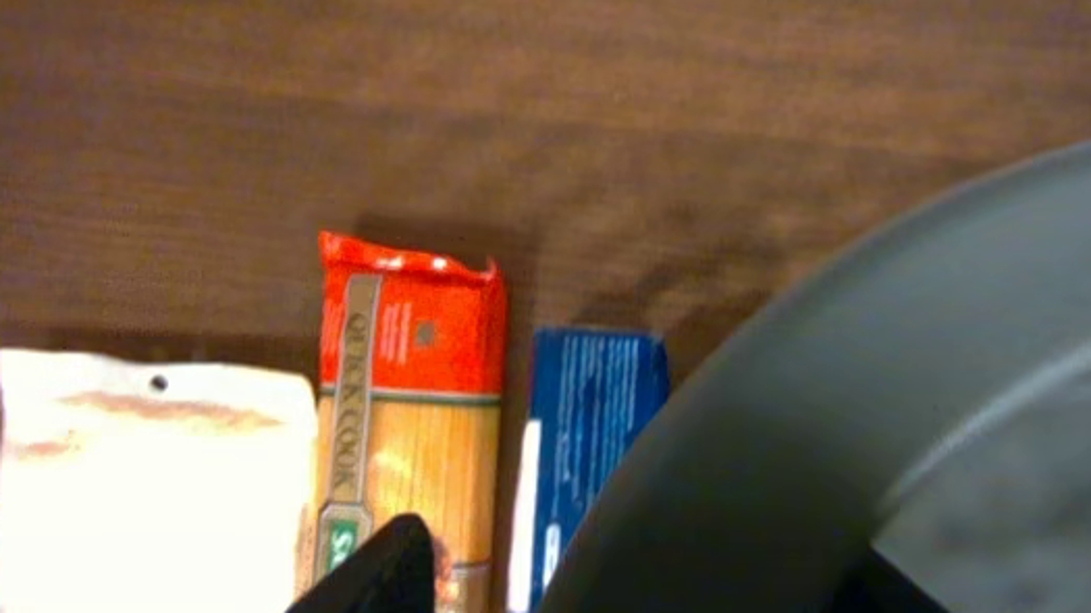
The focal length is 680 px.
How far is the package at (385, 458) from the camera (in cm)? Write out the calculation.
Physical size ≈ 8.1 cm
Edges: (318, 456), (495, 463)
Size in pixels = √((495 - 318)² + (463 - 456)²) = 177 px
Distance from the camera = focal length × physical size / size in pixels = 680 × 8.1 / 177 = 31.1 cm
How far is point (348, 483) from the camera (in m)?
0.30
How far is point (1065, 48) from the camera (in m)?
0.34
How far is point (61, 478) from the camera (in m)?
0.33
